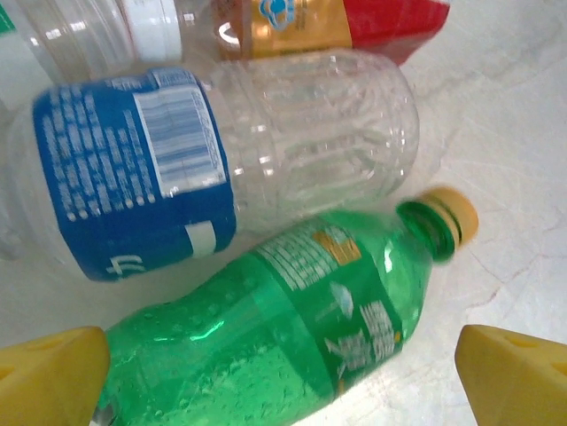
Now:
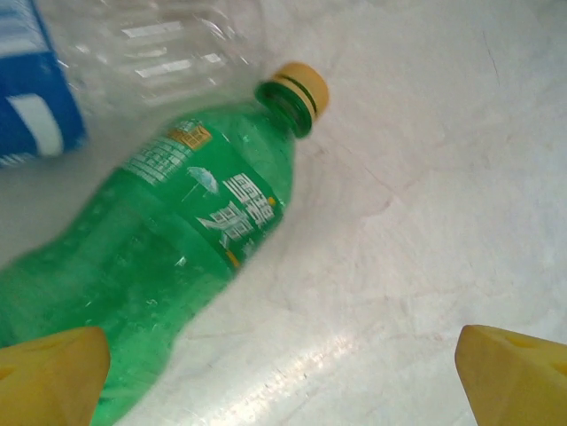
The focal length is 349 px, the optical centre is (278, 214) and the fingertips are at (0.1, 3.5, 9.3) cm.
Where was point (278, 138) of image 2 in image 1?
[416, 262]
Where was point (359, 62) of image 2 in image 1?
[473, 141]
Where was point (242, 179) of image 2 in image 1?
[377, 308]
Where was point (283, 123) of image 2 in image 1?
[419, 242]
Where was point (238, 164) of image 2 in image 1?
[378, 292]
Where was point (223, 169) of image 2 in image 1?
[363, 293]
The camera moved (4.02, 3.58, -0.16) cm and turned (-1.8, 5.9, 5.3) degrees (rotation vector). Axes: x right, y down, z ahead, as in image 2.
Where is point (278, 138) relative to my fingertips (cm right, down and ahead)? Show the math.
Same point in image 1: (416, 262)
Lens distortion: small
Without the rotation = (416, 262) rotated by (1.8, -5.9, -5.3) degrees = (379, 239)
Parallax in x = 379 - 278 = 101 px
Pixels from centre = 379 - 278 = 101 px
Depth = (focal length · move right - pixels from centre · move ahead) / parallax = (349 · 4.02 - 101 · (-0.16)) / 101 = (1402.98 - (-16.16)) / 101 = 1419.14 / 101 = 14.1 cm
Right of the camera = (x - centre x) · depth / focal length = (278 - 278) · 14.1 / 349 = 0.0 cm
Down from the camera = (y - centre y) · depth / focal length = (138 - 214) · 14.1 / 349 = -3.1 cm
From the fingertips = (right, down, depth) - fingertips = (0.0, -3.1, 14.1) - (0.1, 3.5, 9.3) = (-0.1, -6.6, 4.8) cm
If I closed now, would that point be between the fingertips? no
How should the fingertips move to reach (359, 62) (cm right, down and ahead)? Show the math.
Same point in image 1: (473, 141)
Lens distortion: small
Without the rotation = (473, 141) rotated by (1.8, -5.9, -5.3) degrees = (422, 118)
Parallax in x = 422 - 359 = 63 px
Pixels from centre = 422 - 278 = 144 px
Depth = (focal length · move right - pixels from centre · move ahead) / parallax = (349 · 4.02 - 144 · (-0.16)) / 63 = (1402.98 - (-23.04)) / 63 = 1426.02 / 63 = 22.6 cm
Right of the camera = (x - centre x) · depth / focal length = (359 - 278) · 22.6 / 349 = 5.2 cm
Down from the camera = (y - centre y) · depth / focal length = (62 - 214) · 22.6 / 349 = -9.8 cm
From the fingertips = (right, down, depth) - fingertips = (5.2, -9.8, 22.6) - (0.1, 3.5, 9.3) = (5.1, -13.3, 13.3) cm
If I closed now, would that point be between the fingertips? no
